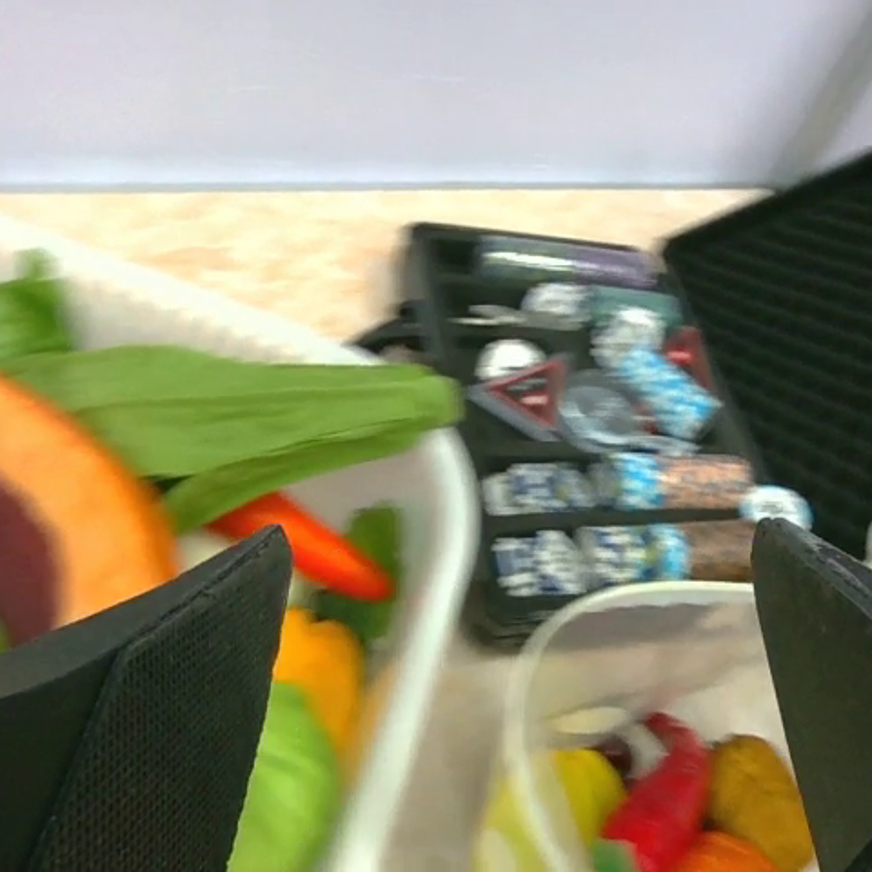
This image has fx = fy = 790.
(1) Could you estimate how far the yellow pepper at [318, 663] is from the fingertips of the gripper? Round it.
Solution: About 0.24 meters.
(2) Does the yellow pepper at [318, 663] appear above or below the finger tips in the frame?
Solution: The yellow pepper at [318, 663] appears below the finger tips in the frame.
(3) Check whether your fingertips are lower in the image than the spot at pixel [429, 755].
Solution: No.
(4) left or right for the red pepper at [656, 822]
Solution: It's right for the red pepper at [656, 822].
